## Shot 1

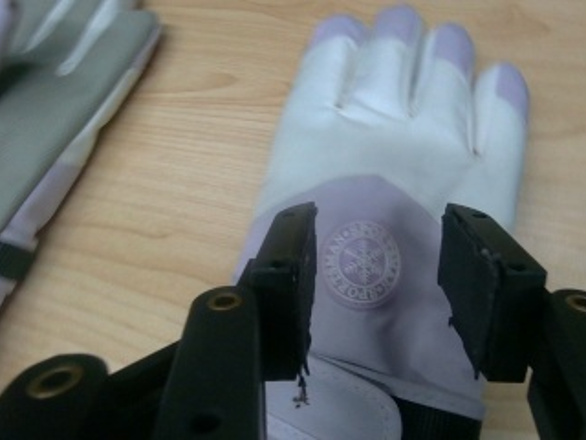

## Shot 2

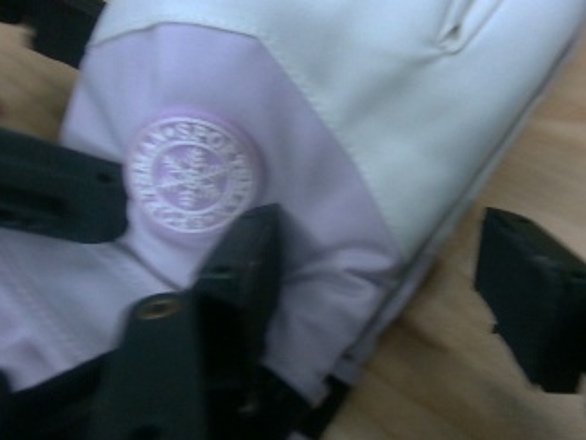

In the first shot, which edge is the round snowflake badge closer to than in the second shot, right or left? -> Right
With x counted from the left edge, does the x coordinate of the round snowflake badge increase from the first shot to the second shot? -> No
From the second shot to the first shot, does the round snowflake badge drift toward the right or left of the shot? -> Right
